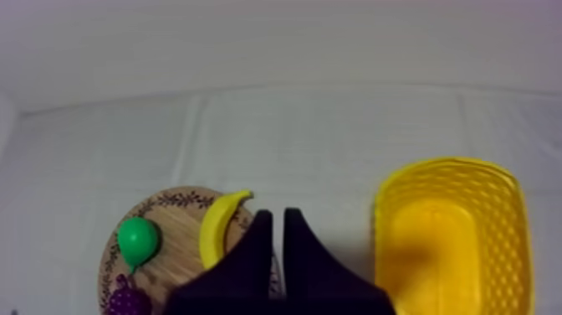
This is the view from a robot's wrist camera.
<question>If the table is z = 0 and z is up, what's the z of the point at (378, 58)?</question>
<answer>Roughly 4.9 centimeters</answer>
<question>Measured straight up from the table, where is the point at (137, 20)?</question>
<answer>Roughly 17.0 centimeters</answer>
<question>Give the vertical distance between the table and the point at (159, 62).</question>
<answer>Roughly 7.2 centimeters</answer>
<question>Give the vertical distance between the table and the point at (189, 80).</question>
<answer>Roughly 2.2 centimeters</answer>
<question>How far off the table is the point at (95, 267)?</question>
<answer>Roughly 0.0 centimeters</answer>
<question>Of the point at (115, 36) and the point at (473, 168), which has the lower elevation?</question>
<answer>The point at (473, 168)</answer>
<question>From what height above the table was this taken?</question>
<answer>Roughly 43.0 centimeters</answer>
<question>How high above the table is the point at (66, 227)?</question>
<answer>Roughly 0.0 centimeters</answer>
